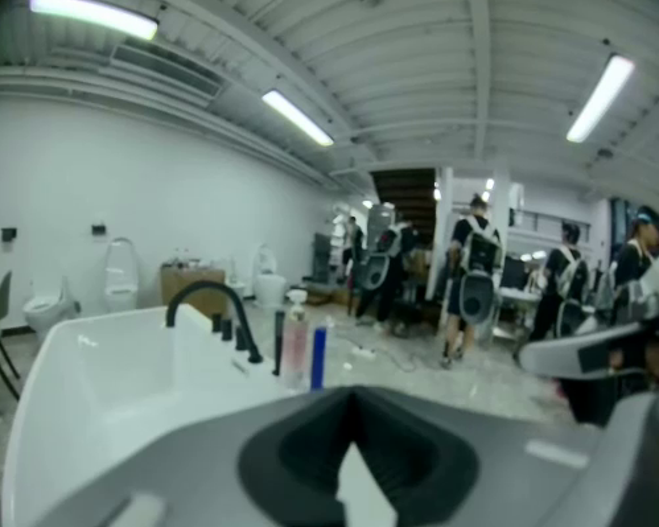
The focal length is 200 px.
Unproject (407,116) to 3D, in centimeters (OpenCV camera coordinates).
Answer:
(99.0, -200.4, 228.4)

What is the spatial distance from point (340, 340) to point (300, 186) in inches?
126.94

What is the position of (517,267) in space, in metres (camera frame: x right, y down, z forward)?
(2.857, -0.022, 2.315)

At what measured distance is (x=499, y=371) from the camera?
139.2cm

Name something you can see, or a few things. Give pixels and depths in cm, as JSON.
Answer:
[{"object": "blue bottle", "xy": [318, 357], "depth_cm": 42.9}, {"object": "pink bottle", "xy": [295, 345], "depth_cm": 46.9}]

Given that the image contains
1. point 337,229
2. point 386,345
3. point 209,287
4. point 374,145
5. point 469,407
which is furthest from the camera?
point 337,229

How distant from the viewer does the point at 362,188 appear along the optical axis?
187.87 inches

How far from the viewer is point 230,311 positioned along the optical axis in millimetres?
2465

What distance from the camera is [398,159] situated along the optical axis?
3204 millimetres

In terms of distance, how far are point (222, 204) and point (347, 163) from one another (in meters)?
2.485

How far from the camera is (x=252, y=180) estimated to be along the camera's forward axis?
3.167 metres

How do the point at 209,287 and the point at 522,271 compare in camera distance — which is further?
the point at 522,271

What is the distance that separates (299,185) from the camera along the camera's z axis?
13.282ft

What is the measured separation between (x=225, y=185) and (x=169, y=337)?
2555 millimetres

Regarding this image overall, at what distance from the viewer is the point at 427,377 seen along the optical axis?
4.592 feet

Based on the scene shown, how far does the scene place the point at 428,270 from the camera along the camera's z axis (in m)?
3.258

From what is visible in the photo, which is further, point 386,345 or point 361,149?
point 361,149

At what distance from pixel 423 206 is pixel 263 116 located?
335.8cm
